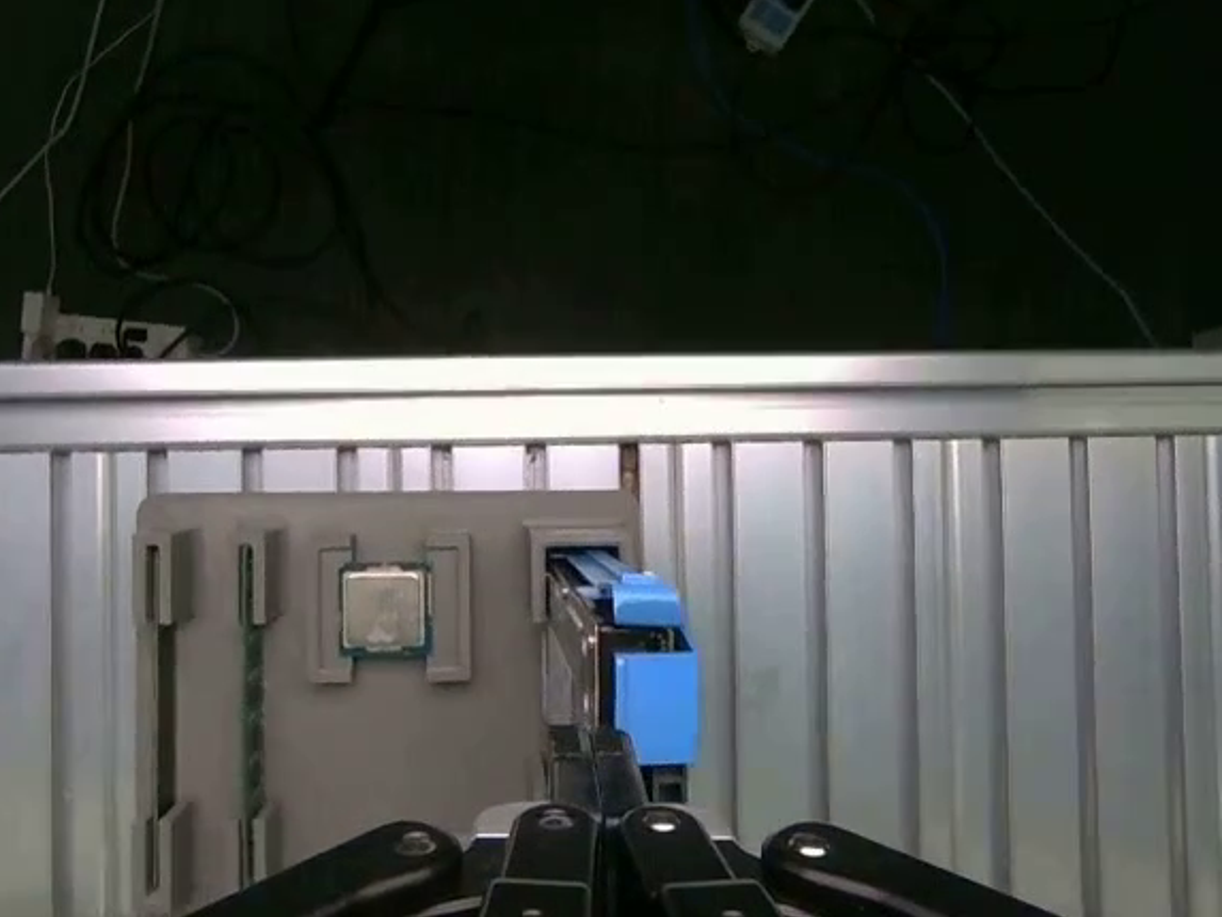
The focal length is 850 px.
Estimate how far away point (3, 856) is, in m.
0.345
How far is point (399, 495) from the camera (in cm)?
34.8
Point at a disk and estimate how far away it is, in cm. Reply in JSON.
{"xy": [621, 649], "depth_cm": 20.1}
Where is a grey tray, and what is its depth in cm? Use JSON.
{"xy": [495, 766], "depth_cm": 34.6}
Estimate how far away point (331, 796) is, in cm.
34.4
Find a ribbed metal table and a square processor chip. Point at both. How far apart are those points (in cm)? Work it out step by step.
Ribbed metal table: at (924, 619), depth ≈ 36.3 cm
Square processor chip: at (382, 610), depth ≈ 33.3 cm
Gap across the image ≈ 22.9 cm
Depth gap = 36.3 − 33.3 = 3.0 cm
Total distance = √(gap across the image² + depth gap²) = √(22.9² + 3.0²) = 23.1 cm
